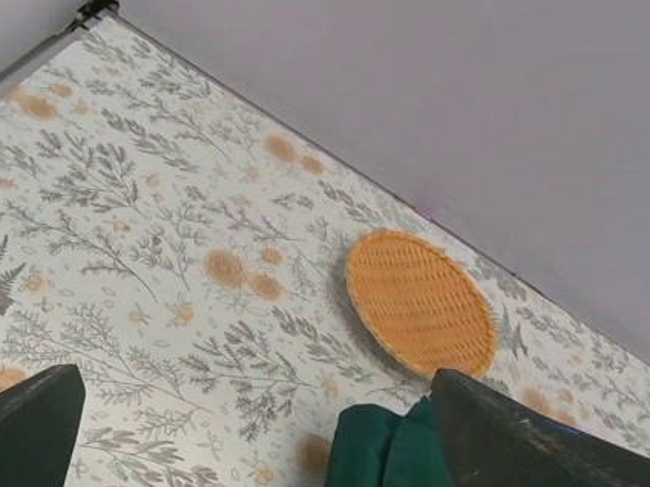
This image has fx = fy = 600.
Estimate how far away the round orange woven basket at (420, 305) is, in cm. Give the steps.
Real size ≈ 17.7 cm
Opposite edges: (356, 242), (485, 371)
Apparent size = √((485 - 356)² + (371 - 242)²) = 182 px
Depth = focal length · real size / apparent size = 600 · 17.7 / 182 = 58.4 cm
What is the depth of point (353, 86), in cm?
66.8
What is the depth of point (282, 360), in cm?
50.2
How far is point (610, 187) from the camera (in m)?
0.661
